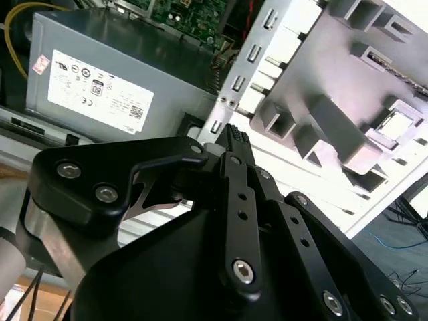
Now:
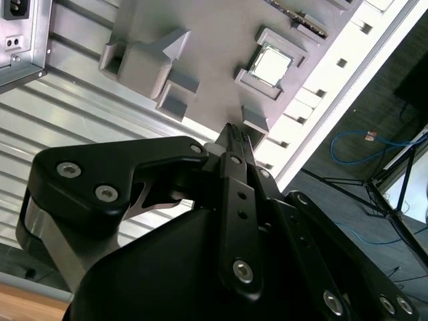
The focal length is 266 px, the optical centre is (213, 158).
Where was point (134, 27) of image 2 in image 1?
[287, 94]
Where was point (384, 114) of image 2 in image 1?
hidden
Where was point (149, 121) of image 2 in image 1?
[276, 163]
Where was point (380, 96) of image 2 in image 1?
hidden
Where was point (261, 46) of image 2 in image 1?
[390, 111]
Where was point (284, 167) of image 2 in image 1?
[380, 200]
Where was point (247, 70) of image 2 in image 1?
[374, 128]
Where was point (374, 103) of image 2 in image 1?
hidden
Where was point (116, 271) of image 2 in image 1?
on the gripper
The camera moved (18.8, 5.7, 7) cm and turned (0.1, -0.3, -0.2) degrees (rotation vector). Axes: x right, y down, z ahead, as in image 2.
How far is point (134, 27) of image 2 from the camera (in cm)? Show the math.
Same point in image 1: (287, 94)
Lens distortion: small
With the camera's turn undone = (287, 94) rotated by (-0.1, 0.3, 0.2) degrees = (289, 95)
Disparity in x = 289 − 134 = 155 px
Pixels from centre = 289 − 213 = 76 px
Depth = (focal length × move right − pixels from centre × move ahead) ÷ disparity = (266 × 18.8 − 76 × 7) ÷ 155 = (5000.8 − 532) ÷ 155 = 4468.8 ÷ 155 = 28.8 cm
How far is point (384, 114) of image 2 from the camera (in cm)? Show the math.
Same point in image 1: hidden, so can't triangulate
Depth ≈ 120.8 cm
